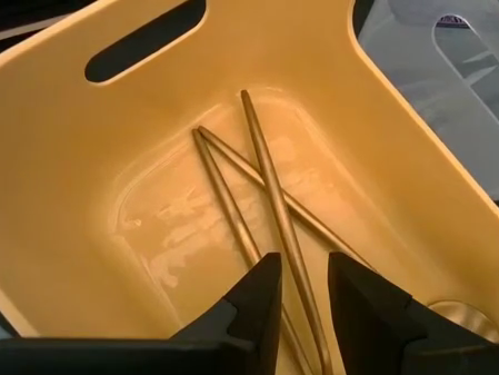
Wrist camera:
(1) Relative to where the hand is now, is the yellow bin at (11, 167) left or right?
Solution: Left, as far as I can tell.
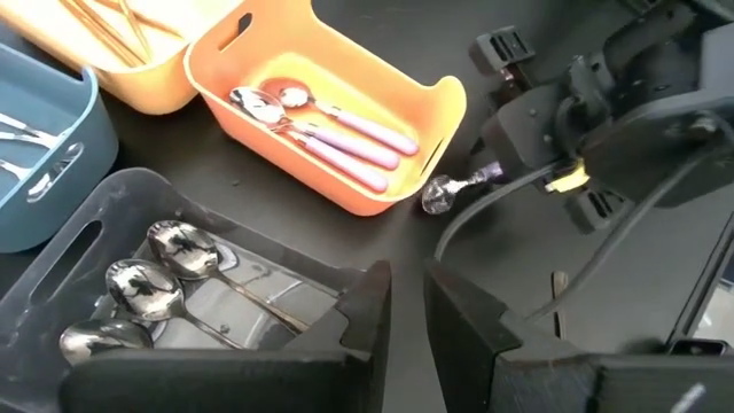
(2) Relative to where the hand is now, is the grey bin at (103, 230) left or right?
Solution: Left, as far as I can tell.
